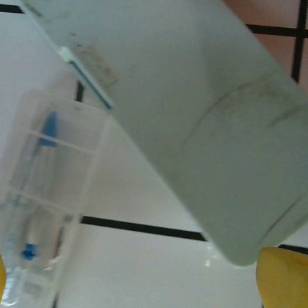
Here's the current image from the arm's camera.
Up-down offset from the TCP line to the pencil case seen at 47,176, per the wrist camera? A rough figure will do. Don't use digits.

Up four millimetres

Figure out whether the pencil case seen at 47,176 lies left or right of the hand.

Left

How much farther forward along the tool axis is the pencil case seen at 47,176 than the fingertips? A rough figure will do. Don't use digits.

Fifty-three millimetres

